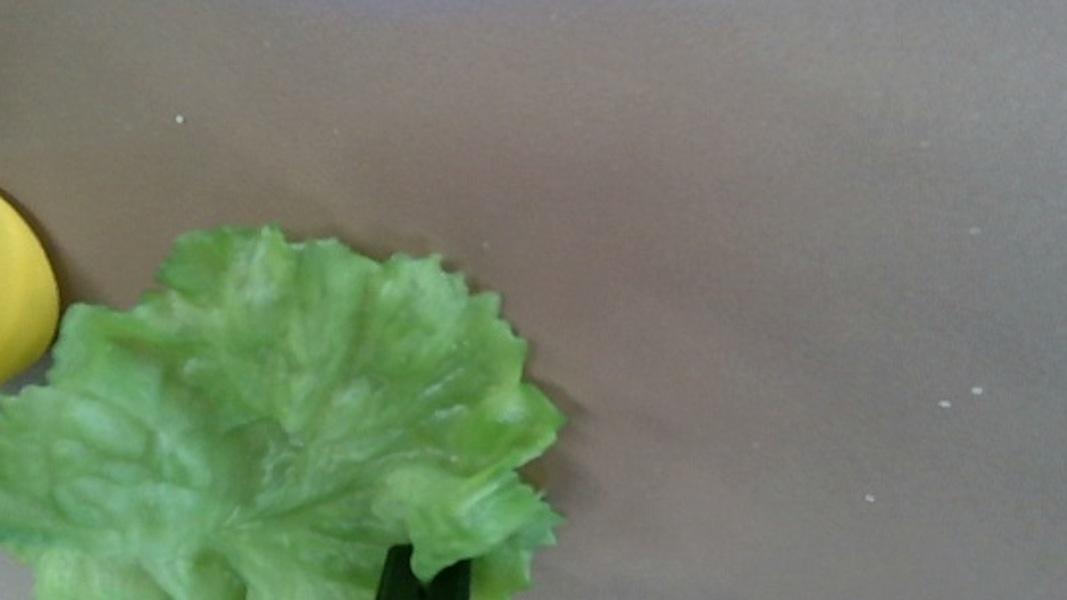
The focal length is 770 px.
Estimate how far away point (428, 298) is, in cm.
13.4
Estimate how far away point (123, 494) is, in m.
0.15
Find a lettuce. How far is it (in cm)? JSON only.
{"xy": [305, 406], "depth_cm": 14.1}
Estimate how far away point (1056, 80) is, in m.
0.10
